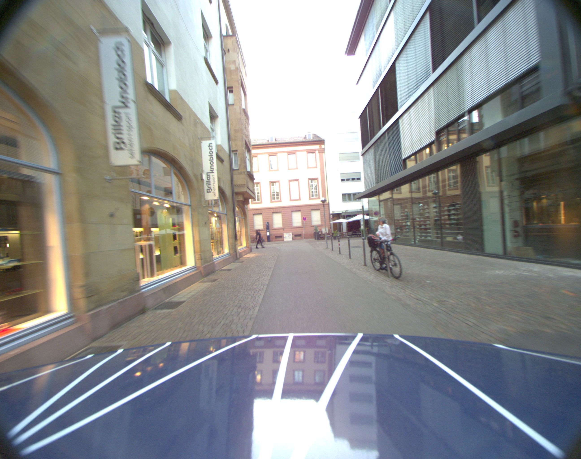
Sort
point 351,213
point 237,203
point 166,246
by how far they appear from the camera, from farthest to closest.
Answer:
point 351,213
point 237,203
point 166,246

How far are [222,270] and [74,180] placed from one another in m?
6.27

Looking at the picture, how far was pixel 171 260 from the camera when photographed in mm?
6721

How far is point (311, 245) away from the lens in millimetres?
19548

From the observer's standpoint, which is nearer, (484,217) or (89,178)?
(89,178)

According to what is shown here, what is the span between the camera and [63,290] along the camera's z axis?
2909mm

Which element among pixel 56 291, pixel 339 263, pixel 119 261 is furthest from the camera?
pixel 339 263

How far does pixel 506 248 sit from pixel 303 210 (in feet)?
74.7

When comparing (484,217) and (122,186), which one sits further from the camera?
(484,217)

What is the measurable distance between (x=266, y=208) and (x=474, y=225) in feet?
77.2

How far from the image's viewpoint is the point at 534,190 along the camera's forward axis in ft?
49.8

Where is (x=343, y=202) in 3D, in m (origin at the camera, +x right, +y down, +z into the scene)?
(7.36, -4.07, 28.74)

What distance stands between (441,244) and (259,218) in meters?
21.9

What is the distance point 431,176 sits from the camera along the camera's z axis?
10.2m

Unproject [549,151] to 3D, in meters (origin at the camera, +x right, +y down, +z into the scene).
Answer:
(7.30, -2.26, 5.78)

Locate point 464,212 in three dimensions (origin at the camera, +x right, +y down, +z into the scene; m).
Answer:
(6.74, -0.76, 7.95)

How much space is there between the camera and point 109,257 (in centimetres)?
349

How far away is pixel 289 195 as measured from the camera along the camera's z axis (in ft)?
94.0

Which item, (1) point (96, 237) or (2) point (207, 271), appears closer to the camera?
(1) point (96, 237)

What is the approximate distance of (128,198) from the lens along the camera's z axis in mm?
4218

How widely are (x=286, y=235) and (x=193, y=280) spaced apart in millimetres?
22132

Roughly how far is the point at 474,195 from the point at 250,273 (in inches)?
351

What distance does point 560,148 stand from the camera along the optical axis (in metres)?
5.52
